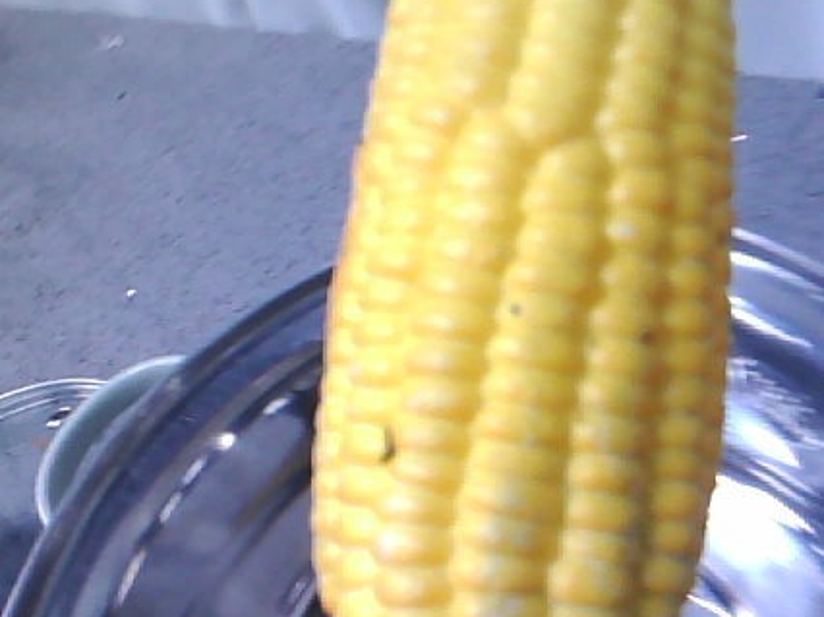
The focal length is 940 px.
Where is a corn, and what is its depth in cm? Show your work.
Position in the image: (517, 440)
Endpoints: (321, 400), (720, 435)
Apparent size = sqrt((720 - 321)^2 + (435 - 400)^2) = 401 px
Real size ≈ 3.8 cm
Depth = focal length * real size / apparent size = 940 * 3.8 / 401 = 8.9 cm
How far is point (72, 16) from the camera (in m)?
0.835
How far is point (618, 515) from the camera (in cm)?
8.2
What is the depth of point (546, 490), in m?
0.081
